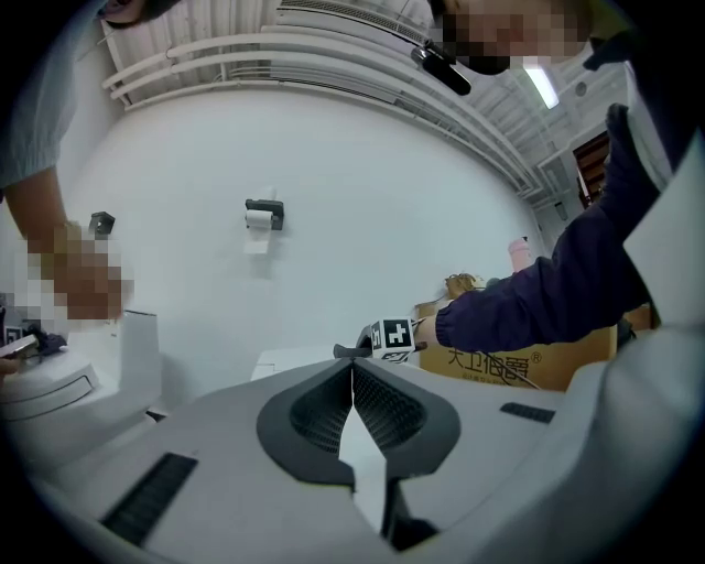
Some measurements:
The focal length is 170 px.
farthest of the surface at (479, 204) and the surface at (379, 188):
The surface at (479, 204)
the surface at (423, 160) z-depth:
114.9 centimeters
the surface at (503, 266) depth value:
130.0 centimeters
